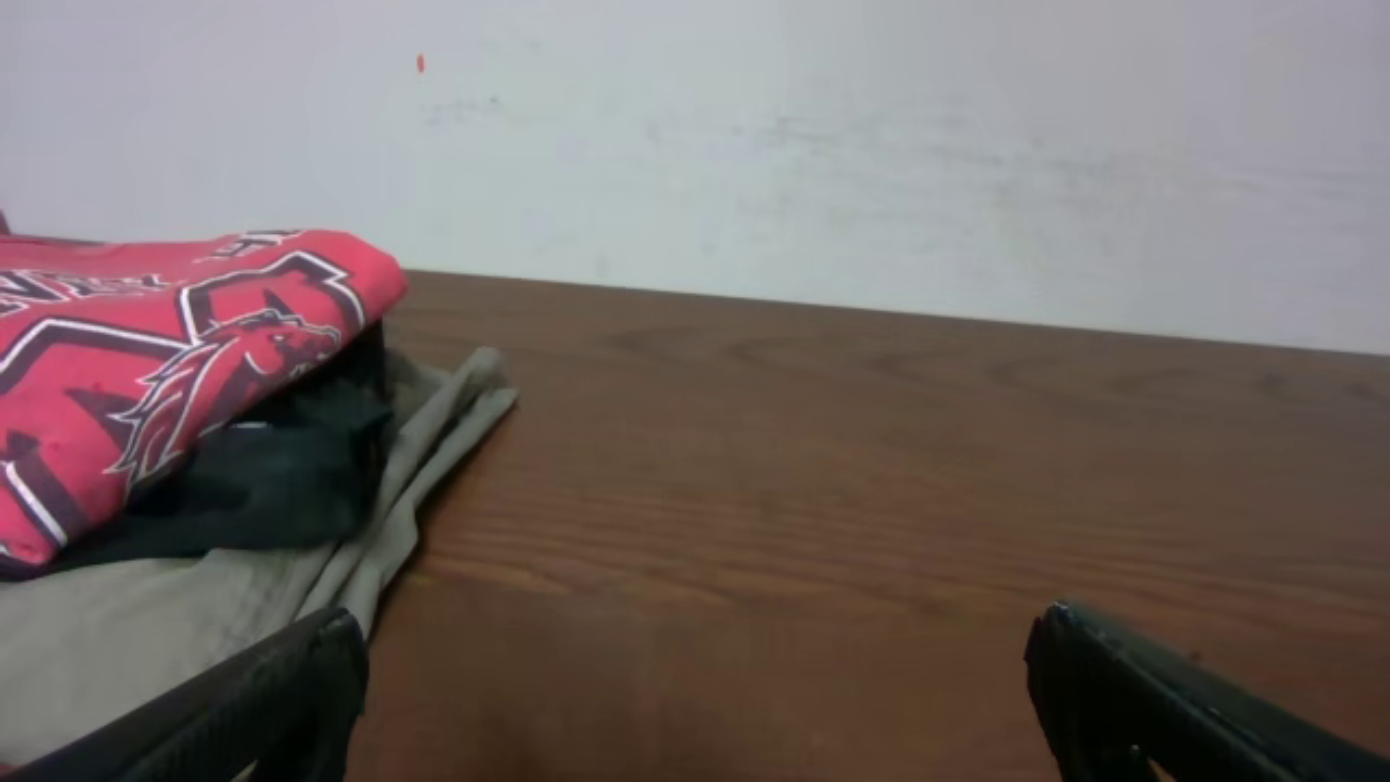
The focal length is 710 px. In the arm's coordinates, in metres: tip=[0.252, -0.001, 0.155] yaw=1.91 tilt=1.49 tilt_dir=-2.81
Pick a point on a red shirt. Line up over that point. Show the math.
Red shirt: at (150, 357)
Where the gripper would land: below the image
Error right in the image ≈ -0.186 m
Error up in the image ≈ 0.150 m
Image right, in the arm's axes = (cos(yaw), sin(yaw)) = (cos(1.91), sin(1.91)) = (-0.333, 0.943)
Image up, in the arm's axes = (-sin(yaw), cos(yaw)) = (-0.943, -0.333)
Move = error right · image right + error up · image up = -0.186 · (-0.333, 0.943) + 0.150 · (-0.943, -0.333) = (-0.080, -0.225) m
Goal = tip + move = (0.252, -0.001) + (-0.080, -0.225) = (0.172, -0.226) m
Distance to move = √((-0.080)² + (-0.225)²) = 0.239 m
Lined up before moving (within 0.02 m)? 0.239 ≥ 0.02, so no
